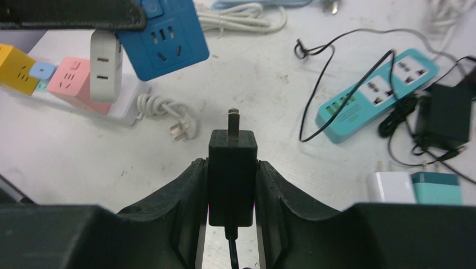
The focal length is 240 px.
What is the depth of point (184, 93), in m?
0.399
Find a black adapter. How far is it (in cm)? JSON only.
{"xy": [443, 120], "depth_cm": 27.6}
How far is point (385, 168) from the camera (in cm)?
30.4
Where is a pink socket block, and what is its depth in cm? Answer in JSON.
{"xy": [68, 86], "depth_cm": 33.0}
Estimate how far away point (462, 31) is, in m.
0.346
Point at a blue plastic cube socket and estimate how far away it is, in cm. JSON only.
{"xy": [165, 47], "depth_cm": 18.1}
